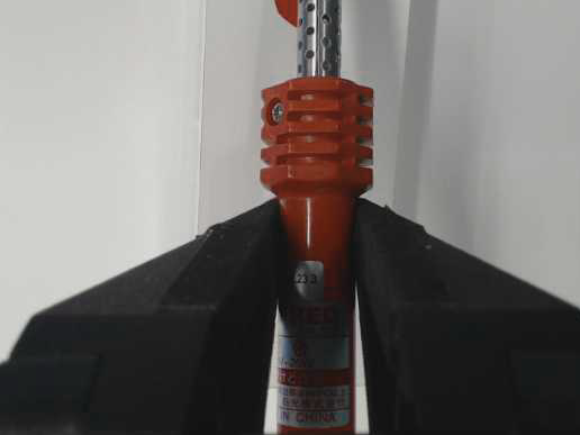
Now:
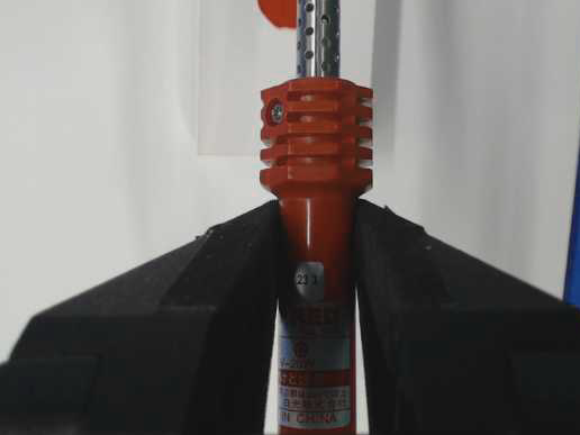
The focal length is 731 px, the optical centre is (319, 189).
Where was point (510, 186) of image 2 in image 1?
hidden
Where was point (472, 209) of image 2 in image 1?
hidden
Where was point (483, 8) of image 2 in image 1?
[505, 202]
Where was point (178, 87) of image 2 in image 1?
hidden
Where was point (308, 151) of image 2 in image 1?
moved
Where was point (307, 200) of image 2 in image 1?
moved
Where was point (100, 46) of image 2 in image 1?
[86, 249]
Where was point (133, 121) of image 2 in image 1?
hidden
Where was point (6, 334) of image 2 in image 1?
out of view
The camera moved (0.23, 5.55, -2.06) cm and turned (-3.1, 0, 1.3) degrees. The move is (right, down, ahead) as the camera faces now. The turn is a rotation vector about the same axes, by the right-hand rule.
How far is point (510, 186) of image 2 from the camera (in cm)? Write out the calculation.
Match in image 1: hidden, so can't triangulate
Depth by eye ≈ 28.2 cm
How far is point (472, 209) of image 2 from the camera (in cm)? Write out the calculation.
Match in image 1: hidden, so can't triangulate
Depth by eye ≈ 28.1 cm
